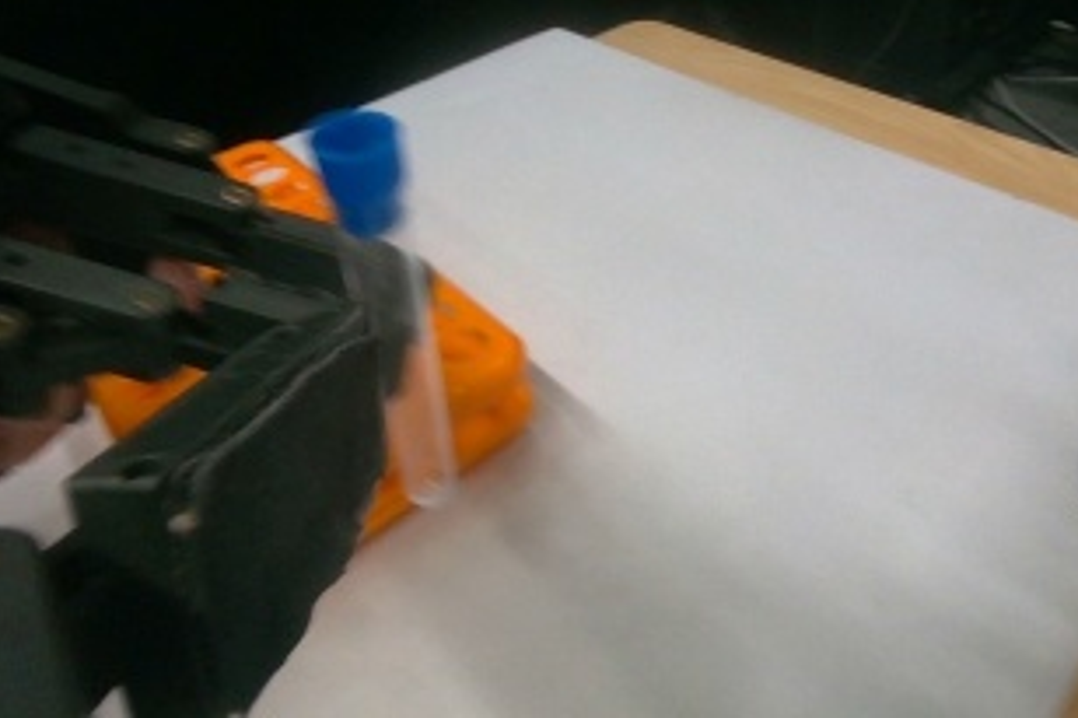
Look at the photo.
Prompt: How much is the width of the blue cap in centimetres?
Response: 1.3 centimetres.

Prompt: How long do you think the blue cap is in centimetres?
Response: 2.3 centimetres.

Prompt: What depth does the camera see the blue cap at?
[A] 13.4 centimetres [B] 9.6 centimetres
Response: A

